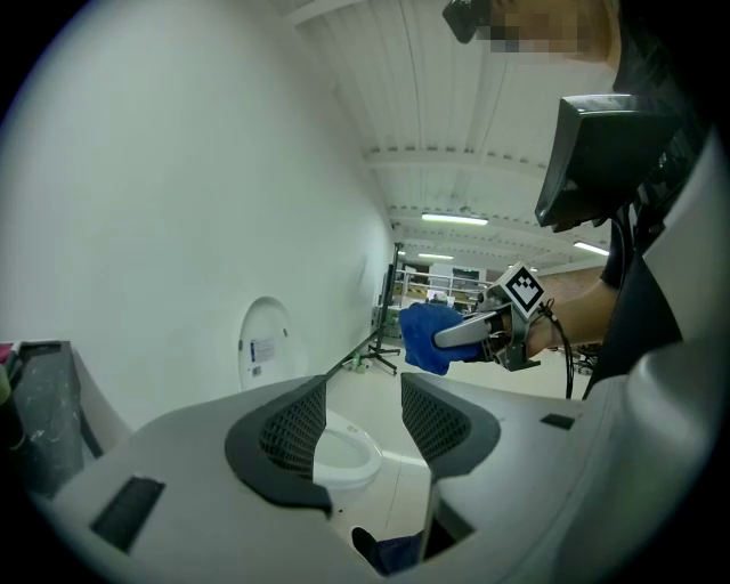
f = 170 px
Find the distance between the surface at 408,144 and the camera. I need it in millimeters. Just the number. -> 2241
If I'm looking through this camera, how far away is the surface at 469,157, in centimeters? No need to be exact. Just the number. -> 210
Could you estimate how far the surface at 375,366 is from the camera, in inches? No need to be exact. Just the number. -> 115
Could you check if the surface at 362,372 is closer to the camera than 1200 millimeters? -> no
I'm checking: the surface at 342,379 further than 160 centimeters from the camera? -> yes
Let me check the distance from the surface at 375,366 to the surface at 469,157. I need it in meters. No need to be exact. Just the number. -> 3.87
